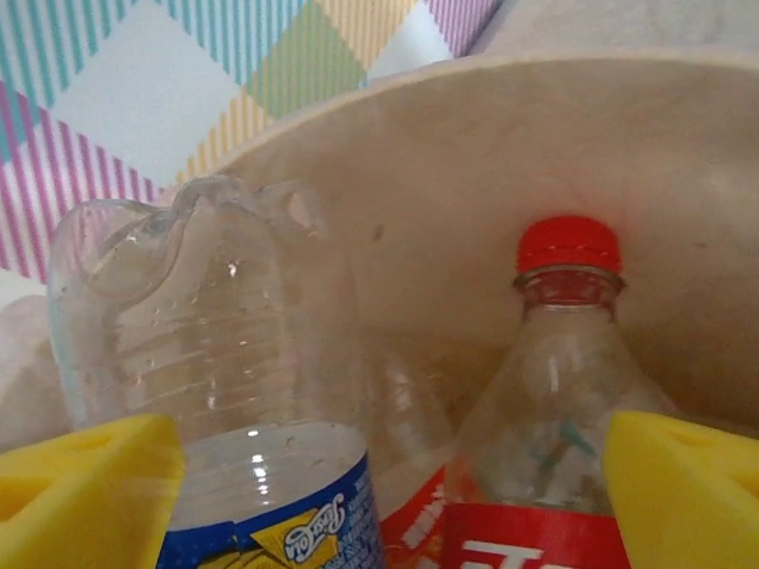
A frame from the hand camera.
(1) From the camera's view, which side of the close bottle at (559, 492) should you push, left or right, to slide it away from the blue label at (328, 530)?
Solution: Left.
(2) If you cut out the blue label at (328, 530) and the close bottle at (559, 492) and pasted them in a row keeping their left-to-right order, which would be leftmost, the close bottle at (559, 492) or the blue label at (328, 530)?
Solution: The blue label.
